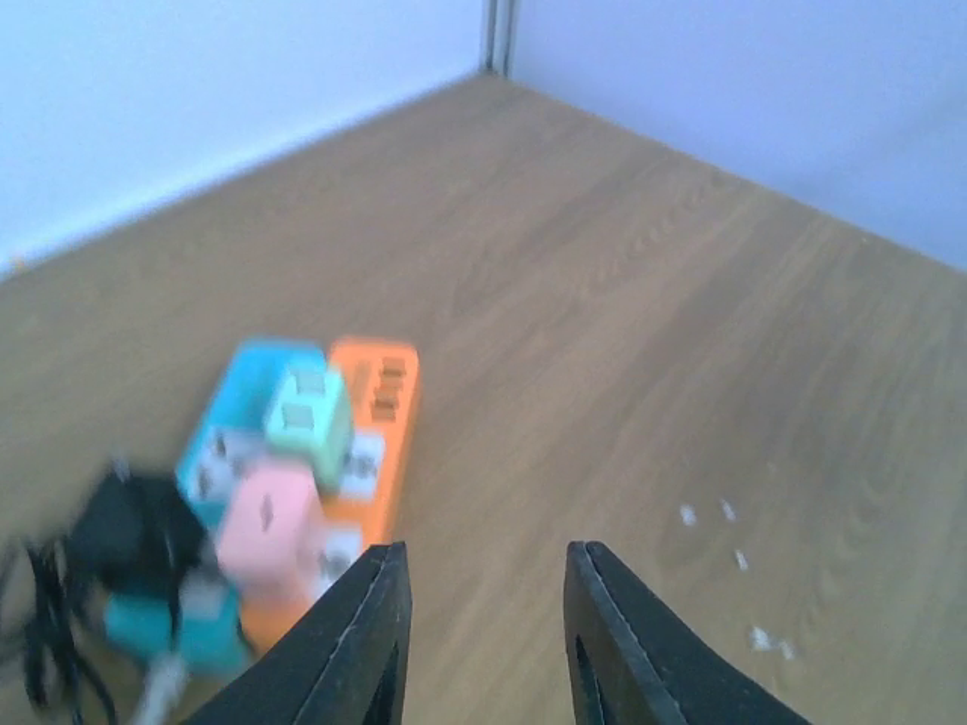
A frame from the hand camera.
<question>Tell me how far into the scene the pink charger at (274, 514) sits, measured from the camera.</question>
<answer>215 mm</answer>
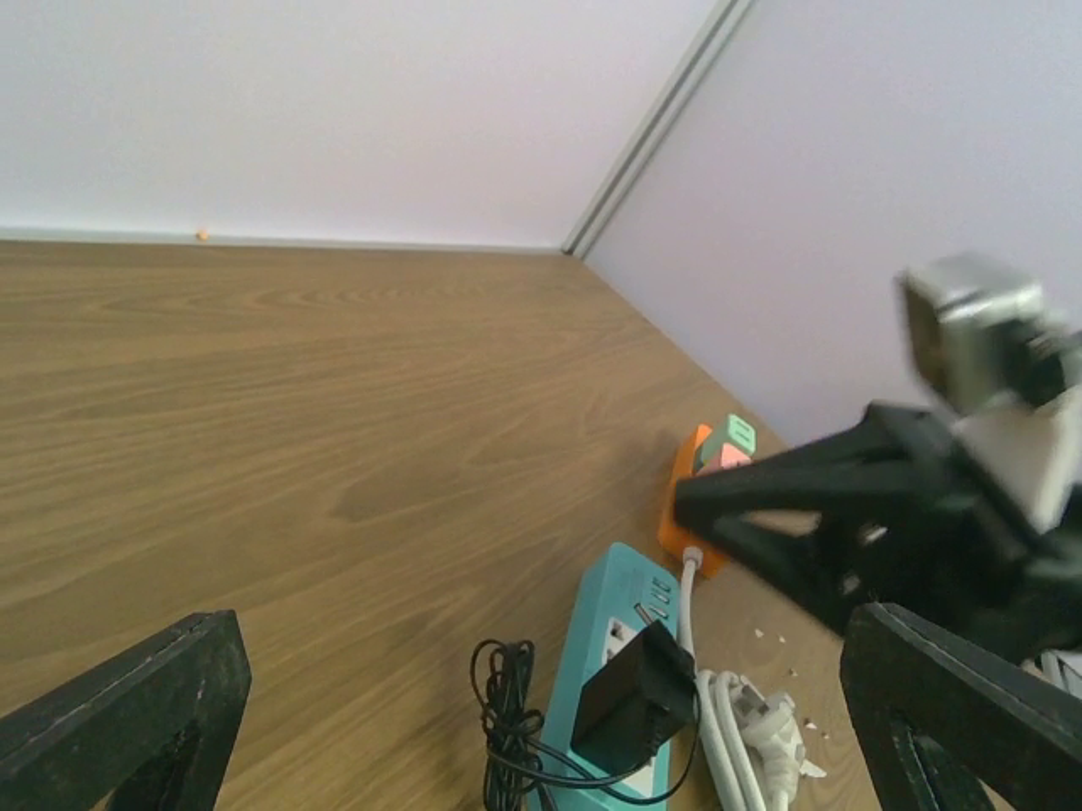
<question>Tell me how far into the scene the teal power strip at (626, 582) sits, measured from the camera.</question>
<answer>366 mm</answer>
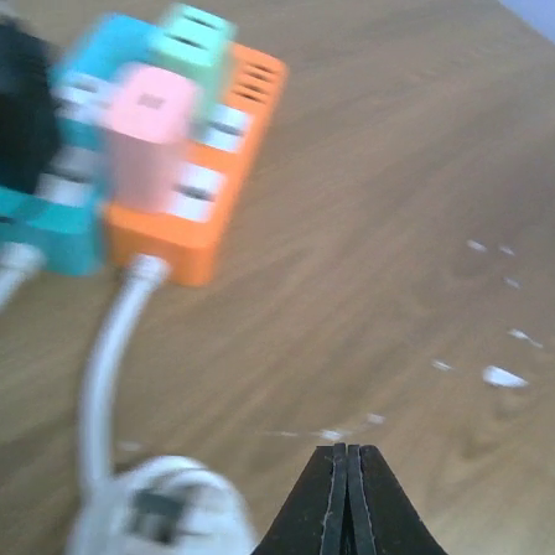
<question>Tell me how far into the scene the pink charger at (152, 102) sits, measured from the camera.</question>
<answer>184 mm</answer>
